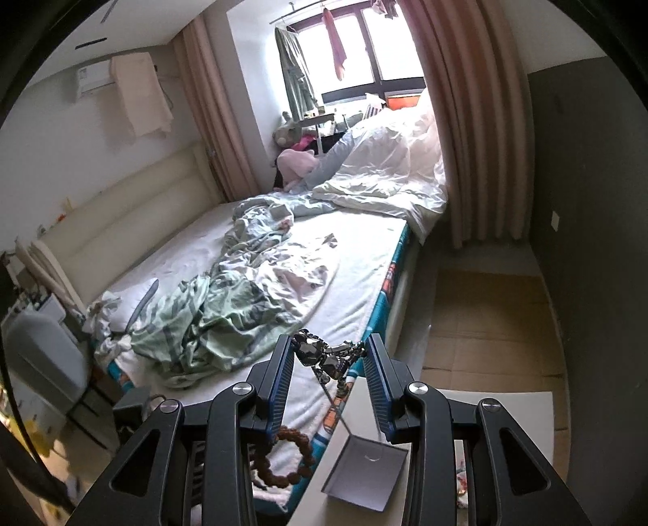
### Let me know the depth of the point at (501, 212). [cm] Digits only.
129.6

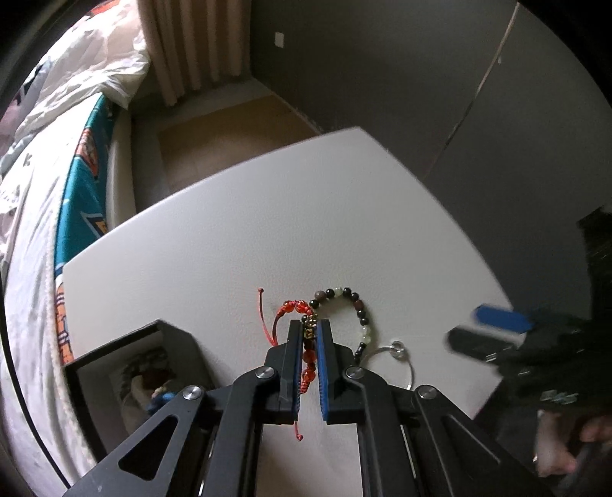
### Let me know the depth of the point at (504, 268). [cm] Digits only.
47.9

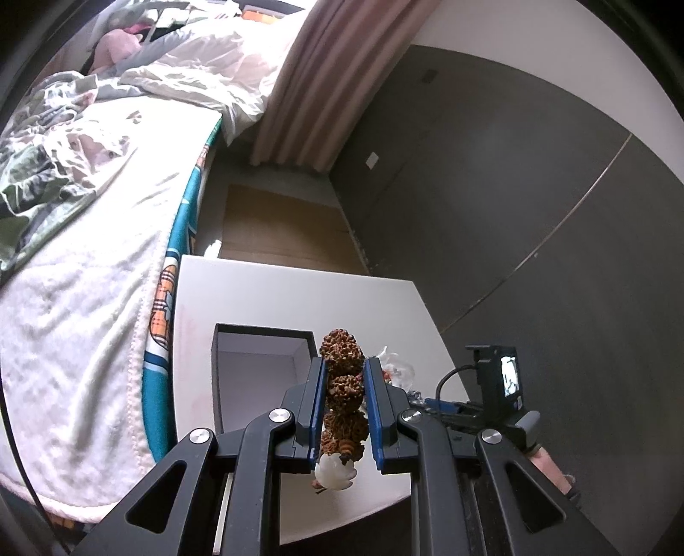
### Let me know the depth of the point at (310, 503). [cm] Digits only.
20.7

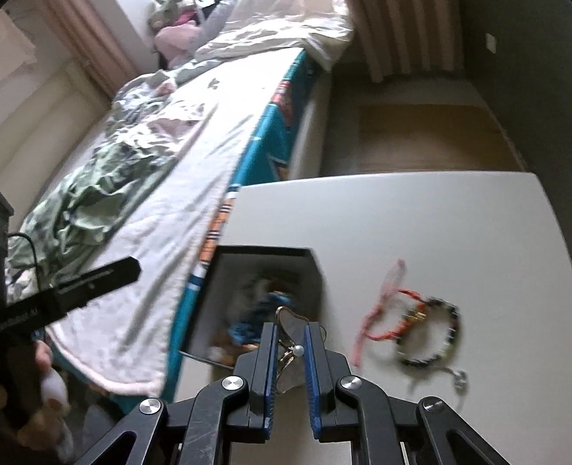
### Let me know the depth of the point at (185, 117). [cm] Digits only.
65.0

